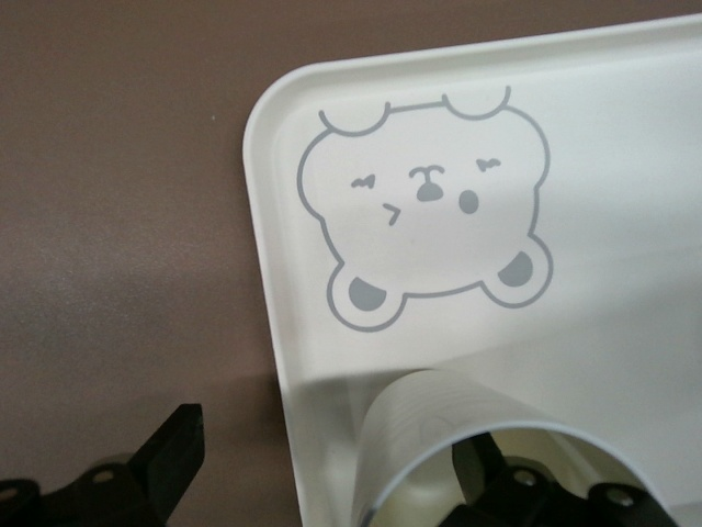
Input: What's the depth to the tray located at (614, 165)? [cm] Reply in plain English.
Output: From the lens, the tray located at (614, 165) is about 17.5 cm away.
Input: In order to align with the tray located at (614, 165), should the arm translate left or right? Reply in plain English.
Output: The tray located at (614, 165) is positioned to the gripper's right.
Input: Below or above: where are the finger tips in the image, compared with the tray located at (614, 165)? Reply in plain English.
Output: In the image, the finger tips are below the tray located at (614, 165).
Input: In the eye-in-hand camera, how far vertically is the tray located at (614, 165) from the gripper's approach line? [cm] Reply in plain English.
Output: In the wrist view, the vertical jog that puts the tool tip in line with the tray located at (614, 165) is 10.4 cm up.
